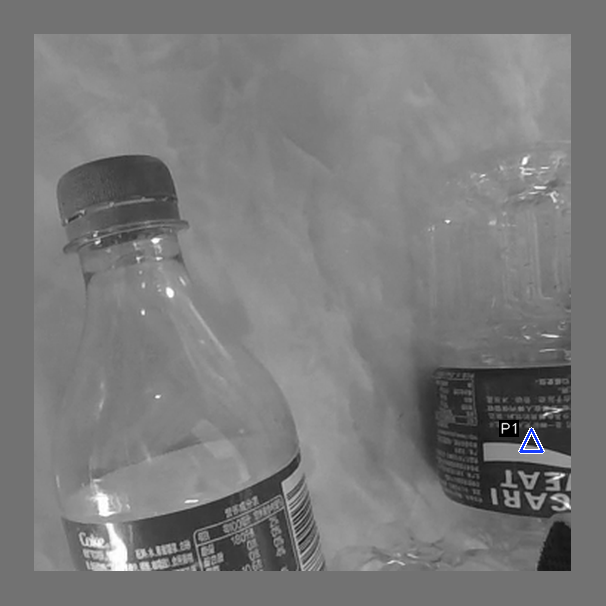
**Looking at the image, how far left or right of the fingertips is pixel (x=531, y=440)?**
8.5 cm to the right

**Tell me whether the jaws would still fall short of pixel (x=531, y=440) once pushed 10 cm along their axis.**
no

